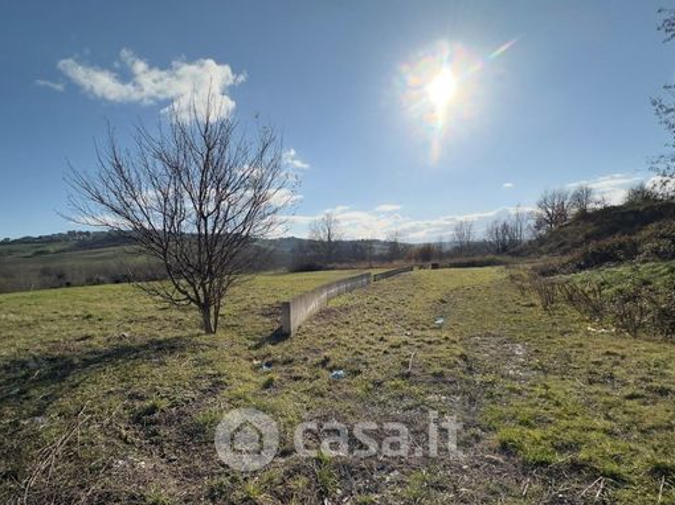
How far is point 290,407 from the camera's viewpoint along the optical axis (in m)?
4.15

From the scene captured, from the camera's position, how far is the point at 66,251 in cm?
5561

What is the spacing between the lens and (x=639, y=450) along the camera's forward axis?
2.98 m

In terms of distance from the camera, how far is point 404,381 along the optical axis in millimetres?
4997

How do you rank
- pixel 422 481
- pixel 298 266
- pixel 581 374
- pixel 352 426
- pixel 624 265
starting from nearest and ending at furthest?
pixel 422 481 → pixel 352 426 → pixel 581 374 → pixel 624 265 → pixel 298 266

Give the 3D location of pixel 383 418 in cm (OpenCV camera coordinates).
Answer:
(51, 186, 391)

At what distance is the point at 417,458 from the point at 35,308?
49.6 feet

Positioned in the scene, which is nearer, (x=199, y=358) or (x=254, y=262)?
(x=199, y=358)

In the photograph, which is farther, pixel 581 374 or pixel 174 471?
pixel 581 374

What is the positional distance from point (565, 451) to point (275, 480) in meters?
2.50

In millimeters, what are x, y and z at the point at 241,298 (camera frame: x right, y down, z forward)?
(-4084, 1997, 15297)

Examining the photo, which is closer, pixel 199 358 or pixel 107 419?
pixel 107 419

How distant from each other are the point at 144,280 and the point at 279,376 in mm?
4313

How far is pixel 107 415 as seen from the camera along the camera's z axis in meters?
3.88

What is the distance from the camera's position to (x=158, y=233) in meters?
7.39

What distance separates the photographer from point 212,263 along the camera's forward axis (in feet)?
25.6

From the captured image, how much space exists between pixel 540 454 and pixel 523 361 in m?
3.07

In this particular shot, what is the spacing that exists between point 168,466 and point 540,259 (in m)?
32.3

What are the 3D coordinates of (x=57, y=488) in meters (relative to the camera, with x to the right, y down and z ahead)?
(-2.15, 1.82, 2.67)

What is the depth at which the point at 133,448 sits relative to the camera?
3.27 metres

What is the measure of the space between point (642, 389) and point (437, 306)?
8127 mm

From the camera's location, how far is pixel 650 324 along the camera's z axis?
7.28 metres

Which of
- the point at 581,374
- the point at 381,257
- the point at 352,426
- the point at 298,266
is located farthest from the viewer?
the point at 381,257
